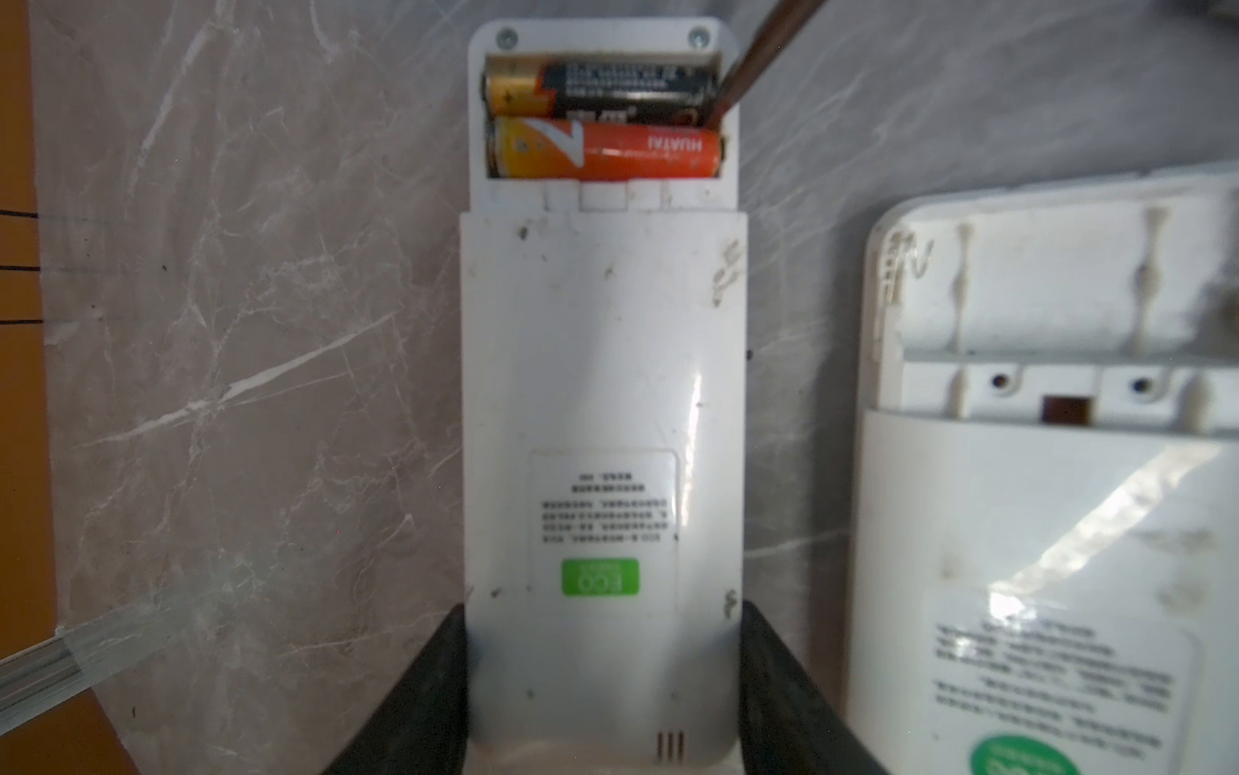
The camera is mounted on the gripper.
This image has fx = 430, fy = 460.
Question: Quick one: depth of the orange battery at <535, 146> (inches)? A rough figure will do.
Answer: About 3 inches.

